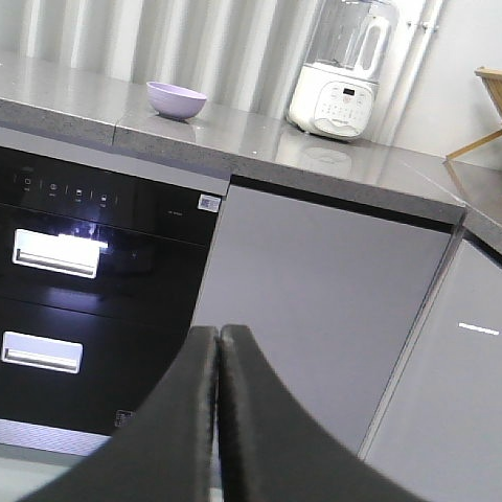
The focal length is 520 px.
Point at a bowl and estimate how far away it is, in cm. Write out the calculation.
Location: (174, 101)
Edge pixels: (148, 95), (201, 108)
Apparent span = √((201 − 148)² + (108 − 95)²) = 55 px
True span ≈ 11.6 cm
Depth = focal length × true span / apparent span = 520 × 11.6 / 55 = 109.7 cm
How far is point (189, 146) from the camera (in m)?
0.966
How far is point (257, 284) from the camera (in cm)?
109.6
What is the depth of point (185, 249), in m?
1.063
